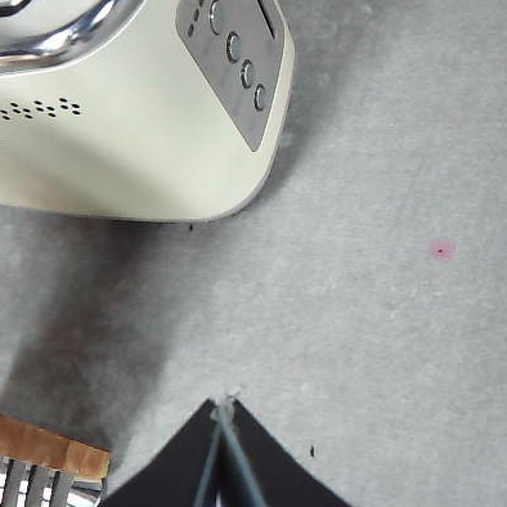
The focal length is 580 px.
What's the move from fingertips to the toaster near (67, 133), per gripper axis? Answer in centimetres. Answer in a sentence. Head 7.6 cm to the left, 4.7 cm up and 16.5 cm forward.
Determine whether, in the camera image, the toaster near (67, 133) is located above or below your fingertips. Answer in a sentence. In the camera image, the toaster near (67, 133) is above the fingertips.
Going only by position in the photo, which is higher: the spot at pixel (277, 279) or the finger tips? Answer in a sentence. In the photo, the spot at pixel (277, 279) appears higher than the finger tips.
